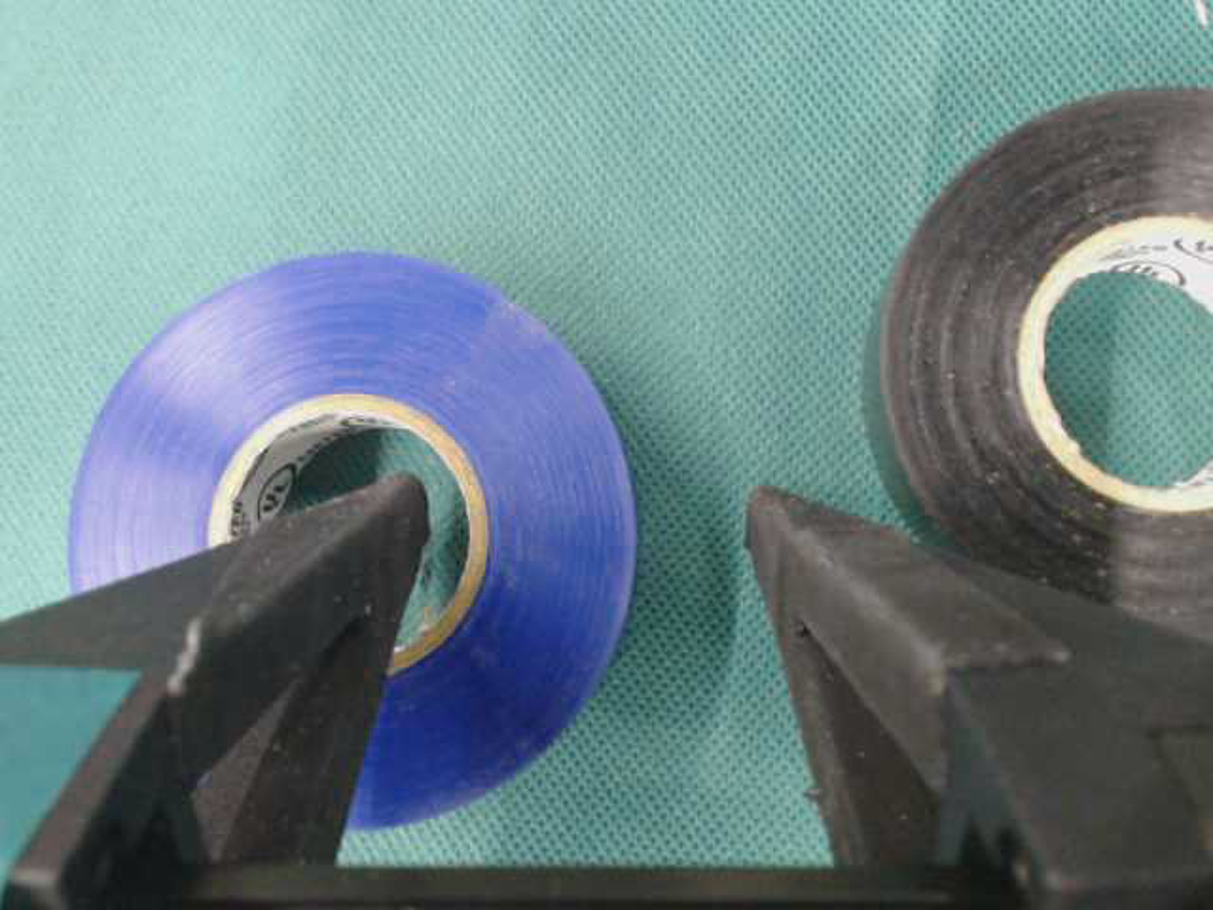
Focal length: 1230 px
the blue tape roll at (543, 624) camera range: 0.155 m
